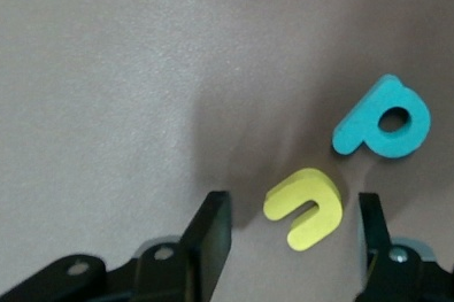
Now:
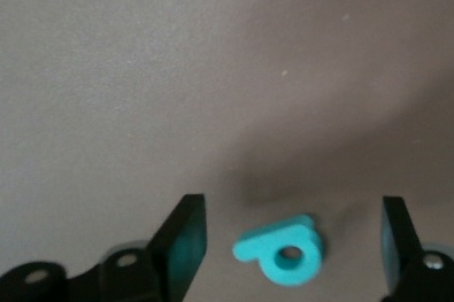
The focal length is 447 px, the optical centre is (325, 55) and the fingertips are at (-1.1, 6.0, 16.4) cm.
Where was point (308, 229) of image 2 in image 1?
[399, 83]
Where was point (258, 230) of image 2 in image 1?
[350, 111]
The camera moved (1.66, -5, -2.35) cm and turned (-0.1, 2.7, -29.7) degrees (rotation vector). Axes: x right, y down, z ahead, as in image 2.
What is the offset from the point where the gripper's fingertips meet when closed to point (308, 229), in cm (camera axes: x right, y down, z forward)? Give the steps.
Match in image 1: (399, 83)
Lens distortion: small
Corrected for the turn = (399, 83) rotated by (0.1, -2.7, 29.7) degrees = (355, 110)
Disparity in y = 110 - 229 = -119 px
Pixels from centre = 110 - 55 = 55 px
Depth = (focal length * move down - pixels from centre * move ahead) / disparity = (447 * (-5) - 55 * (-2.35)) / (-119) = (-2235 - (-129.25)) / (-119) = -2105.75 / (-119) = 17.7 cm
Right of the camera = (x - centre x) * depth / focal length = (308 - 325) * 17.7 / 447 = -0.7 cm
Down from the camera = (y - centre y) * depth / focal length = (229 - 55) * 17.7 / 447 = 6.9 cm
From the fingertips = (right, down, depth) - fingertips = (-0.7, 6.9, 17.7) - (-1.1, 6.0, 16.4) = (0.4, 0.9, 1.3) cm
Between the fingers? maybe
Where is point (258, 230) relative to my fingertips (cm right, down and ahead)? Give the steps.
Match in image 1: (350, 111)
Lens distortion: small
Corrected for the turn = (350, 111) rotated by (0.1, -2.7, 29.7) degrees = (299, 110)
Disparity in y = 110 - 230 = -120 px
Pixels from centre = 110 - 55 = 55 px
Depth = (focal length * move down - pixels from centre * move ahead) / disparity = (447 * (-5) - 55 * (-2.35)) / (-120) = (-2235 - (-129.25)) / (-120) = -2105.75 / (-120) = 17.5 cm
Right of the camera = (x - centre x) * depth / focal length = (258 - 325) * 17.5 / 447 = -2.6 cm
Down from the camera = (y - centre y) * depth / focal length = (230 - 55) * 17.5 / 447 = 6.9 cm
From the fingertips = (right, down, depth) - fingertips = (-2.6, 6.9, 17.5) - (-1.1, 6.0, 16.4) = (-1.5, 0.9, 1.1) cm
Between the fingers? maybe
